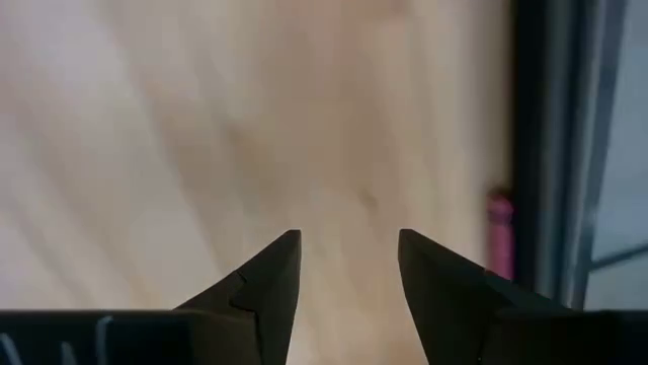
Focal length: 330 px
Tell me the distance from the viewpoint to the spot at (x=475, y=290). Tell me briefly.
6.5 centimetres or so.

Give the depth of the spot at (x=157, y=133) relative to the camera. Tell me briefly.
Roughly 11.0 centimetres.

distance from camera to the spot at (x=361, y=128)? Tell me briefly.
The spot at (x=361, y=128) sits about 12.4 centimetres away.

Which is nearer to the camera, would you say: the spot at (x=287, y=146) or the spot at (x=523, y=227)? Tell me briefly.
The spot at (x=287, y=146) is in front.

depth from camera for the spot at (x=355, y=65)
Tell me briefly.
11.5 centimetres.

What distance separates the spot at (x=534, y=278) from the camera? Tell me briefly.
The camera is 14.5 centimetres from the spot at (x=534, y=278).

